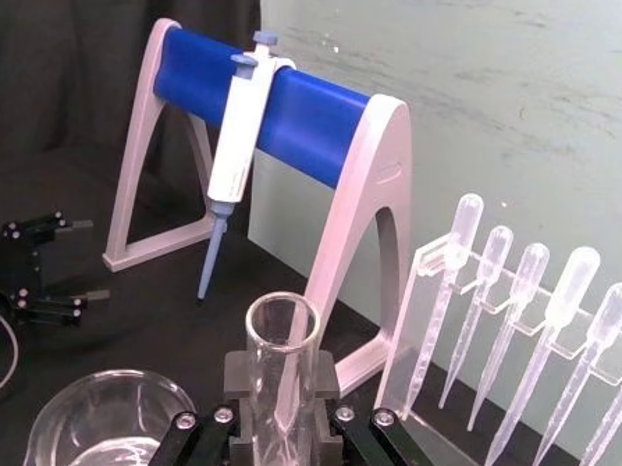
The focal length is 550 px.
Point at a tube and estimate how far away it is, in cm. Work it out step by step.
Pixel: (283, 323)
Edge pixels: (251, 386), (315, 386)
Apparent size = 315 - 251 = 64 px
Actual size ~ 1.6 cm
Distance = focal length * actual size / apparent size = 550 * 1.6 / 64 = 13.8 cm
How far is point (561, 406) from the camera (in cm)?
33.6
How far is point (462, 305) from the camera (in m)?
0.85
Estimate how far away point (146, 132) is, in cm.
58.1
